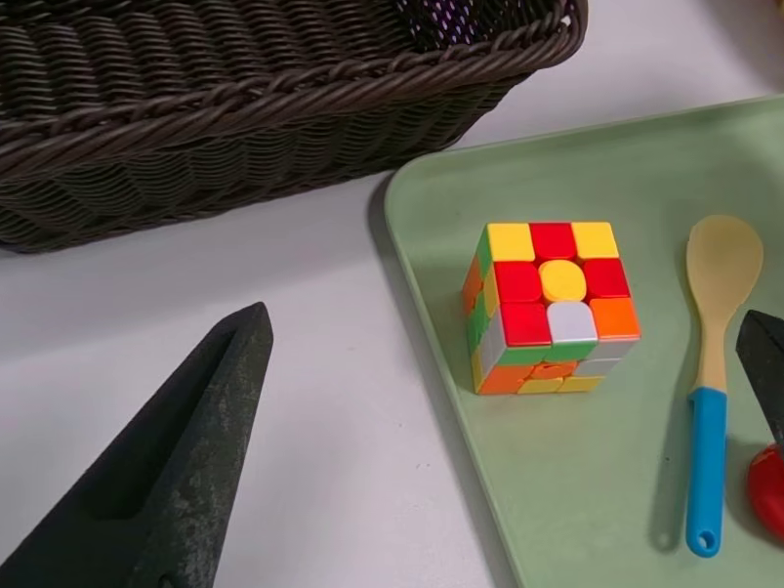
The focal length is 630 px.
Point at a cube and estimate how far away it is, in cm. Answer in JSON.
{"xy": [544, 295], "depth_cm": 24.6}
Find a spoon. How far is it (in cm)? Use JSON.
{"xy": [725, 246], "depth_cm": 33.0}
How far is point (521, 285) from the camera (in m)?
0.245
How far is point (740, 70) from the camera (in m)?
0.410
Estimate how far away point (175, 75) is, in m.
0.319
